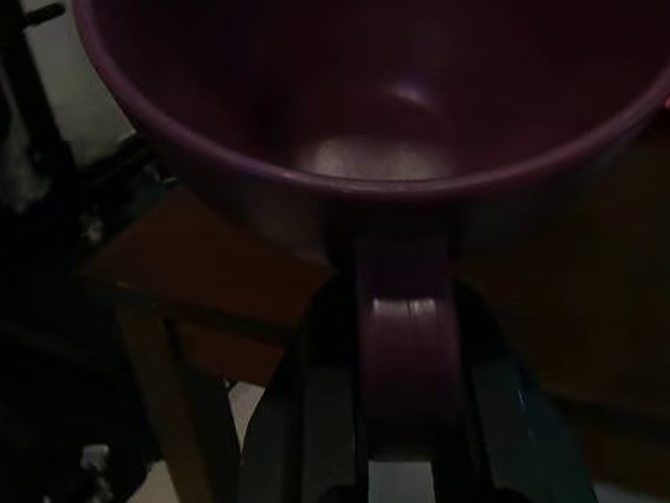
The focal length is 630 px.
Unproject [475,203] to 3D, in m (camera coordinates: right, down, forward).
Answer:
(0.017, -0.006, 0.075)

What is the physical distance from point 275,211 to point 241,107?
0.074m

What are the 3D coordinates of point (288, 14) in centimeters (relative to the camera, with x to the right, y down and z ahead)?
(-1.1, -5.7, 14.7)

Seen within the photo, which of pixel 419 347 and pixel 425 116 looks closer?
pixel 419 347

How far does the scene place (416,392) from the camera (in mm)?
73

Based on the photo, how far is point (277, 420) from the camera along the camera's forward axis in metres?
0.074

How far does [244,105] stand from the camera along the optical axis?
0.148 m

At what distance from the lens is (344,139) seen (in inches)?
6.15

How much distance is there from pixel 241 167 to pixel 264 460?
3.4 centimetres

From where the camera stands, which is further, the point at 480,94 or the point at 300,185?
the point at 480,94

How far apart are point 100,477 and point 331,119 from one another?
0.962 metres

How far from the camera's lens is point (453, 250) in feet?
0.288

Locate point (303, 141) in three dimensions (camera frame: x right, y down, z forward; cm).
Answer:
(-0.8, -2.8, 15.9)

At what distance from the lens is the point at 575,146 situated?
7.5 centimetres

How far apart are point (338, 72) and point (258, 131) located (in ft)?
0.083

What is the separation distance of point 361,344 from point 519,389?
2.1 cm

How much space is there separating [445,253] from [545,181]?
0.015 meters

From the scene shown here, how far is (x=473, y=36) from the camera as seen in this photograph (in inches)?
5.66

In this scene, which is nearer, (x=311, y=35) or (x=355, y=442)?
(x=355, y=442)

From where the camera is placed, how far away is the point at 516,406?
3.00 inches

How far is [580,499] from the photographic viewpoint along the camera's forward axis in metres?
0.071
